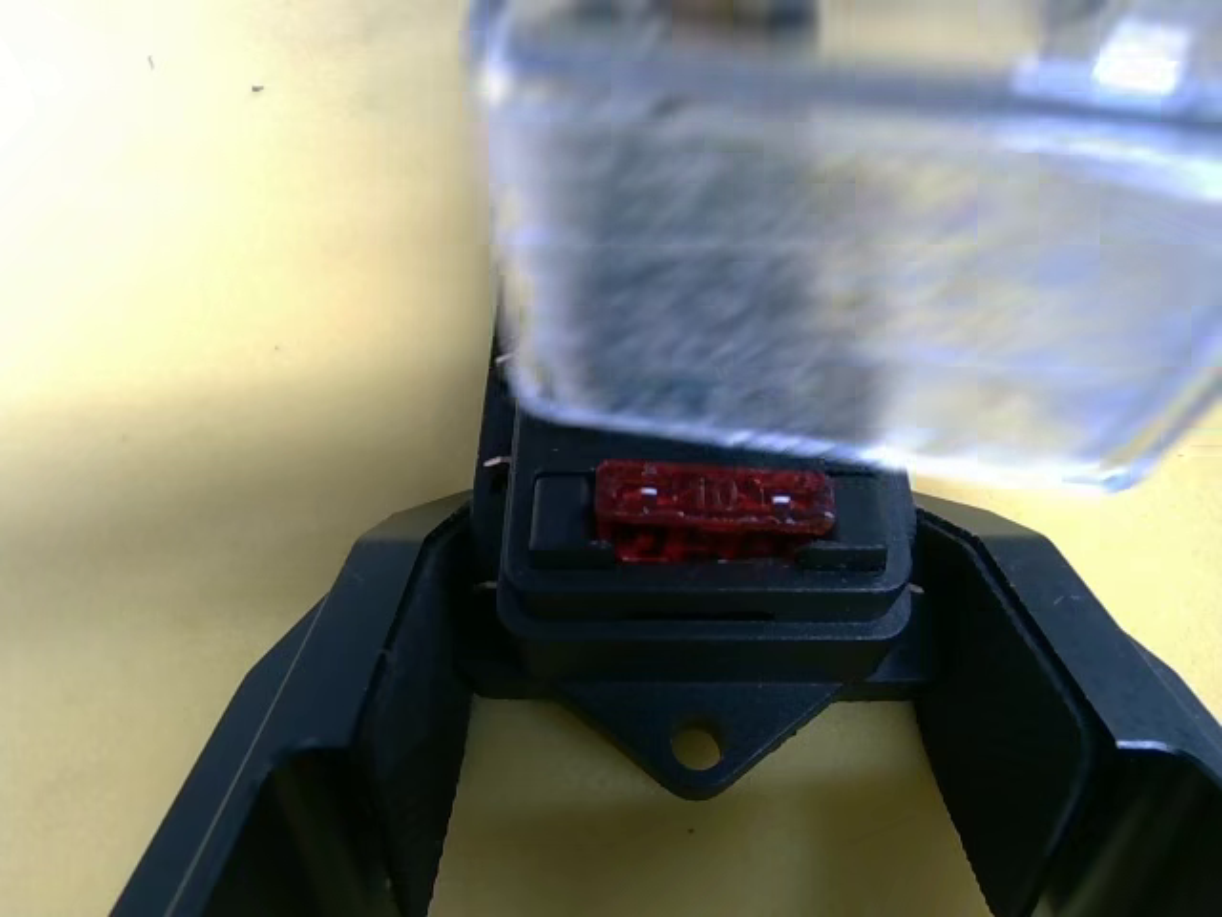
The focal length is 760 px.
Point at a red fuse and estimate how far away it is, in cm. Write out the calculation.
Position in the image: (663, 511)
Opposite edges: (596, 509), (833, 521)
Size in pixels = √((833 - 596)² + (521 - 509)²) = 237 px
Actual size ≈ 2.1 cm
Distance = focal length × actual size / size in pixels = 760 × 2.1 / 237 = 6.7 cm
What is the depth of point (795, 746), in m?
0.086
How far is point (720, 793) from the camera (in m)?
0.077
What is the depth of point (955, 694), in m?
0.075
